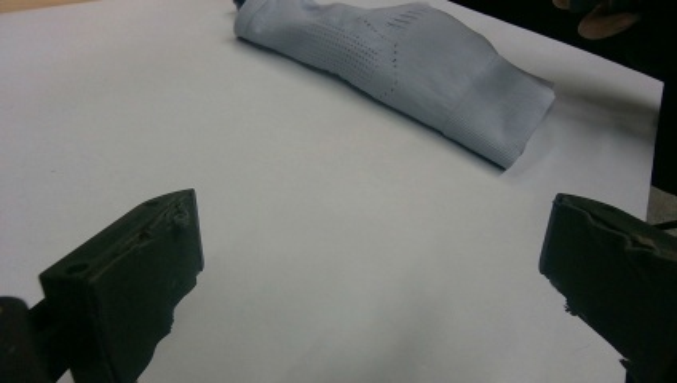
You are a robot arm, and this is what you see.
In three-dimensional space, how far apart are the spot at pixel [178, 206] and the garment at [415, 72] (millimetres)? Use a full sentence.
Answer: The garment at [415, 72] lies at a distance from the spot at pixel [178, 206] of about 231 millimetres.
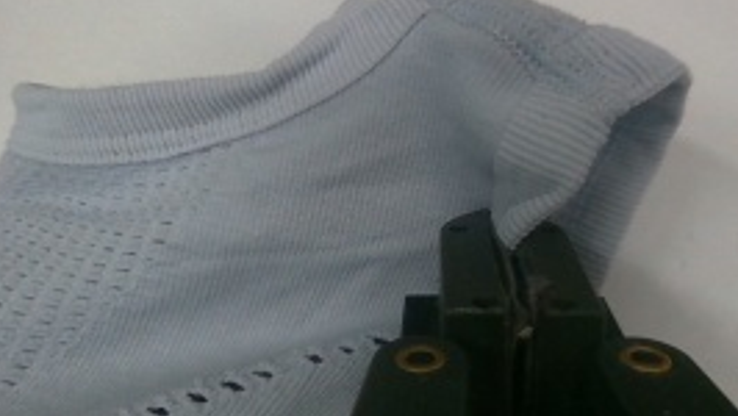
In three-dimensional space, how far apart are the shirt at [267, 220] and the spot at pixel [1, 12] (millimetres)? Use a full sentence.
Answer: The spot at pixel [1, 12] lies at a distance from the shirt at [267, 220] of about 113 millimetres.
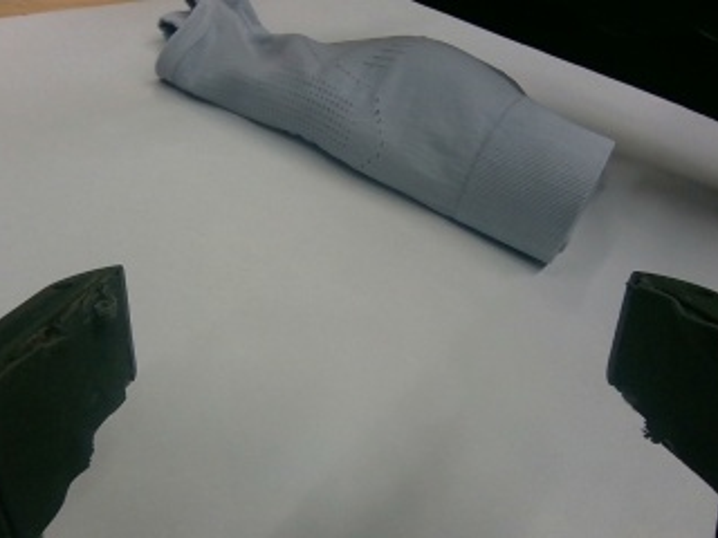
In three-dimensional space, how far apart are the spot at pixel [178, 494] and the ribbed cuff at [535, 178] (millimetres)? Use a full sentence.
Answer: The ribbed cuff at [535, 178] lies at a distance from the spot at pixel [178, 494] of about 214 millimetres.
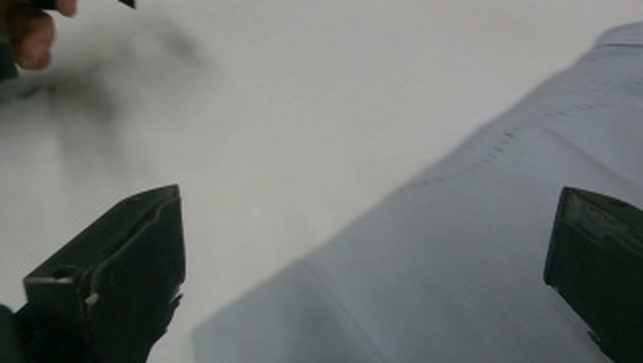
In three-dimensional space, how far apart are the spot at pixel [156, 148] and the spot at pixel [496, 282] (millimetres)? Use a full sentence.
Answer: The spot at pixel [496, 282] lies at a distance from the spot at pixel [156, 148] of about 217 millimetres.
